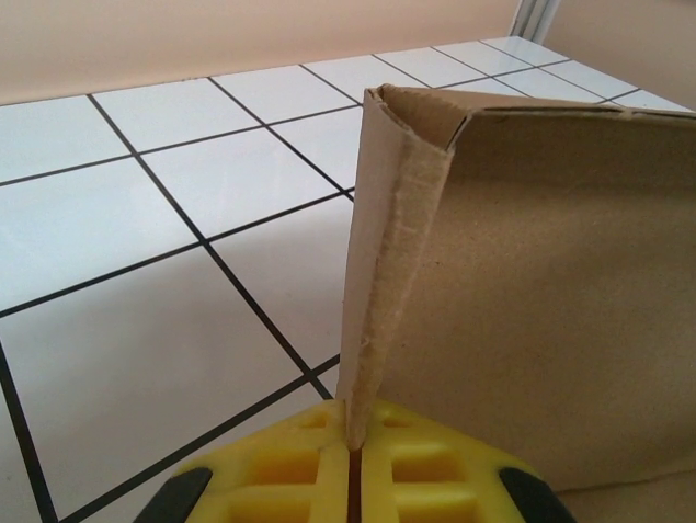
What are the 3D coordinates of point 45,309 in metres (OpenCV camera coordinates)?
(-0.136, 0.022, 0.192)

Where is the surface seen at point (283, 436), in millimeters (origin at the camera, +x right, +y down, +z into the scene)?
(-11, 30, 74)

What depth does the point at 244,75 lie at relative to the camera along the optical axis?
15.87 inches

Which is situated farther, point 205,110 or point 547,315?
point 205,110

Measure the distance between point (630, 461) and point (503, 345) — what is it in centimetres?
9.0

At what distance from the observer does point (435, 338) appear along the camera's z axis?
12.0 cm

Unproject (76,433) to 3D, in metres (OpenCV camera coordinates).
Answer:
(-0.100, 0.063, 0.156)

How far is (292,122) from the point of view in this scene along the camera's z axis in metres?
0.352

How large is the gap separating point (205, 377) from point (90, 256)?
0.096 meters

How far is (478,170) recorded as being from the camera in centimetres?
9.9

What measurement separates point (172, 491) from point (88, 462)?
12.0cm

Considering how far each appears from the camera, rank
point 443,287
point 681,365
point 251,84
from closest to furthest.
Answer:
point 443,287
point 681,365
point 251,84

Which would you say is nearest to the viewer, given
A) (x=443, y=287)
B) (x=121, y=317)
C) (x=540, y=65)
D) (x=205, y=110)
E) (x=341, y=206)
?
(x=443, y=287)

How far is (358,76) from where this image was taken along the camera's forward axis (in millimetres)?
441

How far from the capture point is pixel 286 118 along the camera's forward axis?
0.353 metres

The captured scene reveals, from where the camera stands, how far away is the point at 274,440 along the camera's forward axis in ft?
0.239

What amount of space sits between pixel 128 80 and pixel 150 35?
4.3 cm

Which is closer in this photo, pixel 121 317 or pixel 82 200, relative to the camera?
pixel 121 317

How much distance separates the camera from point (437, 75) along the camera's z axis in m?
0.479

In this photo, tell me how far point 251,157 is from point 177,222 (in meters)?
0.084

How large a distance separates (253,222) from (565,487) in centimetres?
19.9

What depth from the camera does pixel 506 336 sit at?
0.127 meters

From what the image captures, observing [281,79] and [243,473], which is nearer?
[243,473]
